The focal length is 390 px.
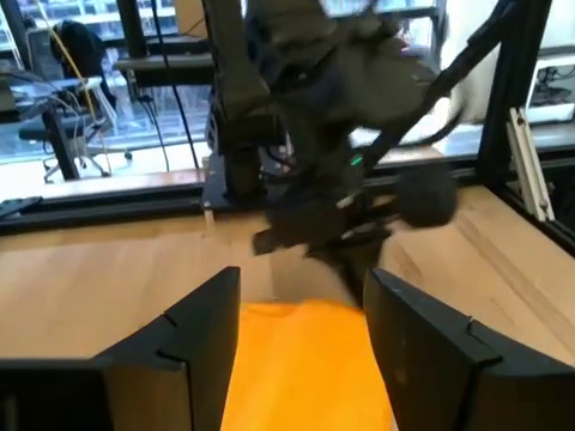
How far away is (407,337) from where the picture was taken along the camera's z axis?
80 millimetres

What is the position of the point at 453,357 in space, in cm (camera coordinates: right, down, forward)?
(2.7, 2.3, 6.4)

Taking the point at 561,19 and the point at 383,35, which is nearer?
the point at 383,35

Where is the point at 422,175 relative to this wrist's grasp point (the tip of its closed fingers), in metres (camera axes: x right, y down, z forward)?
(0.097, -0.051, 0.190)

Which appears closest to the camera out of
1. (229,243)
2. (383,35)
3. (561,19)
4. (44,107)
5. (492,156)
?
(383,35)

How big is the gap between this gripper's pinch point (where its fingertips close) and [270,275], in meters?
0.32

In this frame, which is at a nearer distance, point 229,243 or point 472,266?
point 472,266

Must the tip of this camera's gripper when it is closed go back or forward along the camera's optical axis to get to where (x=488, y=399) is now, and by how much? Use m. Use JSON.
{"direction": "back", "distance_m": 0.053}

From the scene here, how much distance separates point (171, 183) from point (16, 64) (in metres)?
3.08

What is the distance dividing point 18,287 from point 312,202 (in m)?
0.37

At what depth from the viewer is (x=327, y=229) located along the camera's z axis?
1.052 ft

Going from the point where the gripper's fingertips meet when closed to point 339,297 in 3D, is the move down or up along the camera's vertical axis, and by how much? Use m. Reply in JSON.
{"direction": "down", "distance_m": 0.063}

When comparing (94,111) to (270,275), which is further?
(94,111)

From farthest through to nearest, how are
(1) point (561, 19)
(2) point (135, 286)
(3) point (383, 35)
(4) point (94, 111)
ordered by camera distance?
(1) point (561, 19) → (4) point (94, 111) → (2) point (135, 286) → (3) point (383, 35)

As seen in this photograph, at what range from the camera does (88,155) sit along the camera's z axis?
95.67 inches

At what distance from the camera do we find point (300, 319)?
0.37m

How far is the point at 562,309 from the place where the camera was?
0.37 m

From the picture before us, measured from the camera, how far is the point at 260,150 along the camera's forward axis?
0.56 meters

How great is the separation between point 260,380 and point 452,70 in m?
0.43

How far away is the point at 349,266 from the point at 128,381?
1.059 ft

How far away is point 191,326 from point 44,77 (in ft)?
11.02

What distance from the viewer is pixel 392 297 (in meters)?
0.09

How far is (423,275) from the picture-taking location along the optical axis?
16.42 inches

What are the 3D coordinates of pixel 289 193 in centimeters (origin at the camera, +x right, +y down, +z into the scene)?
(0.1, -1.8, 31.7)

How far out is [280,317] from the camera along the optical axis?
0.37m

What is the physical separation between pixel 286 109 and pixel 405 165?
32.7cm

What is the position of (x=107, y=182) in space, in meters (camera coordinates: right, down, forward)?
(-0.307, -0.056, 0.644)
